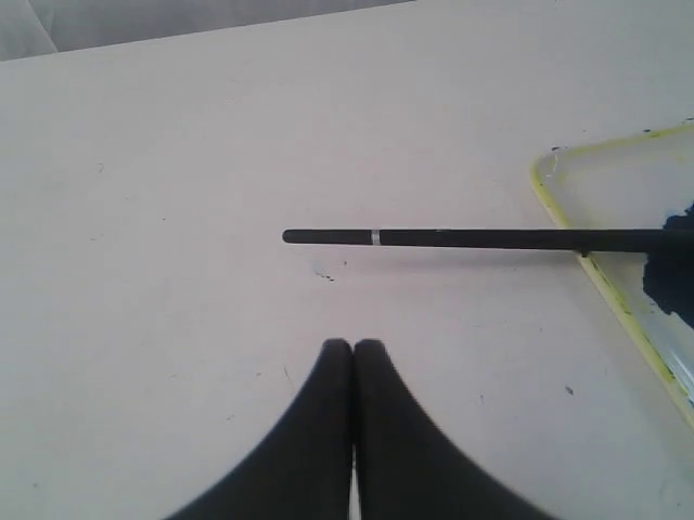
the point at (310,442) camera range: 7.7 centimeters
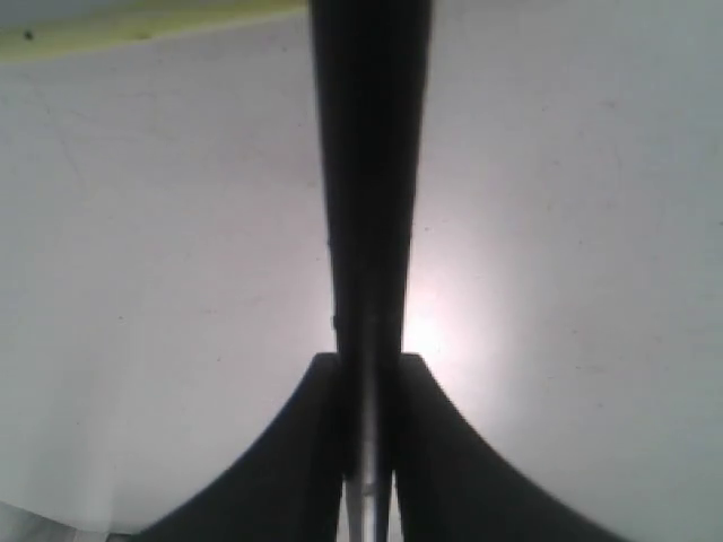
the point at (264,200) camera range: 14.8 centimeters
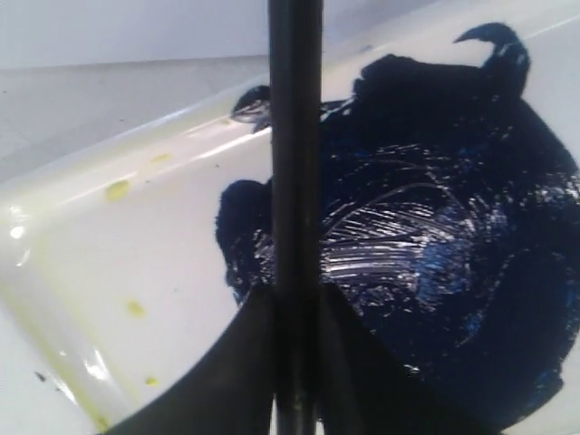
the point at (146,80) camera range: 13.7 centimeters
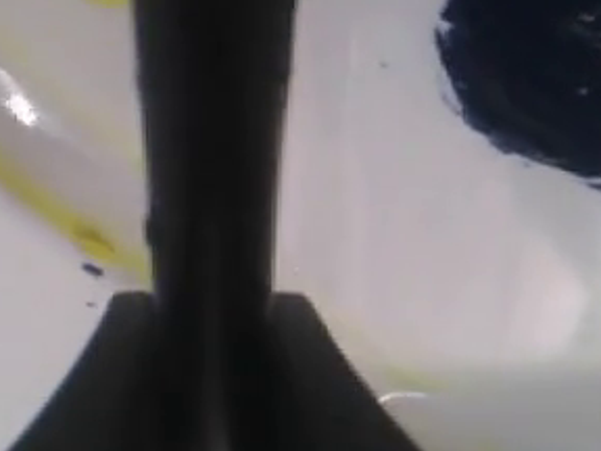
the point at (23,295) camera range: 20.7 centimeters
